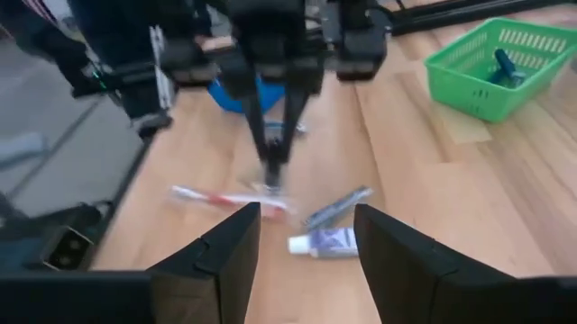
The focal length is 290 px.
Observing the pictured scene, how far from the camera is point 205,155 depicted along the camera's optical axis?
42.3 cm

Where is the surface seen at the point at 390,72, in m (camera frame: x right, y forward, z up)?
(0.169, 0.470, 0.147)

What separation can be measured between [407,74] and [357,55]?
26.6 centimetres

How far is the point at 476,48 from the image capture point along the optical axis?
0.41 metres

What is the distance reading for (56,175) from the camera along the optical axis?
5.726 feet

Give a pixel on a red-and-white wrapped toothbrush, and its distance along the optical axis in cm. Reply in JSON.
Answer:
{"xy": [225, 198], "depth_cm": 35.0}

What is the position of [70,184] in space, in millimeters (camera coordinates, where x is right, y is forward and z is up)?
(-1217, 1643, -120)

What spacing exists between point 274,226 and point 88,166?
1.83 meters

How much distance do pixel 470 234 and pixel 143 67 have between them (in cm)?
68.6

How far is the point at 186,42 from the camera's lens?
23.8 cm

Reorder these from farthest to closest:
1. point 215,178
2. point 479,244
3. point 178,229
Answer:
point 215,178, point 178,229, point 479,244

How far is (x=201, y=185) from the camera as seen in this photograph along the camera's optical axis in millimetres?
380

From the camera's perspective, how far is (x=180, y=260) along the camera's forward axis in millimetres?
63

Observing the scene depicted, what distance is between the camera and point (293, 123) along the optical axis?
0.24 m

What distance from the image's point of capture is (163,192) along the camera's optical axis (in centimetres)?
38.7

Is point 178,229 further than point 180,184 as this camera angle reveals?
No

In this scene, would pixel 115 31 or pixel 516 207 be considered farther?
pixel 115 31

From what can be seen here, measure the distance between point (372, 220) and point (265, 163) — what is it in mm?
163
